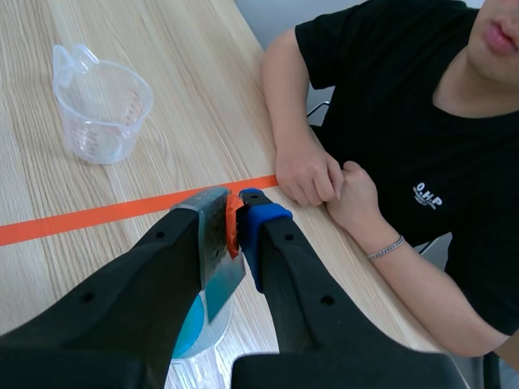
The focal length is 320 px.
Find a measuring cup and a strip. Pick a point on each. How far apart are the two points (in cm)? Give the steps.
Measuring cup: pixel (105, 100), depth ≈ 37.9 cm
Strip: pixel (22, 231), depth ≈ 30.0 cm
Gap in the image plane ≈ 15.3 cm
Depth gap = 37.9 - 30.0 = 7.9 cm
Straight-line distance = sqrt(gap in the image plane^2 + depth gap^2) = sqrt(15.3^2 + 7.9^2) = 17.2 cm
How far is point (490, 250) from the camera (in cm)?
46.9
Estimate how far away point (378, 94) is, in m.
0.551
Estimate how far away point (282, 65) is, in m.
0.578
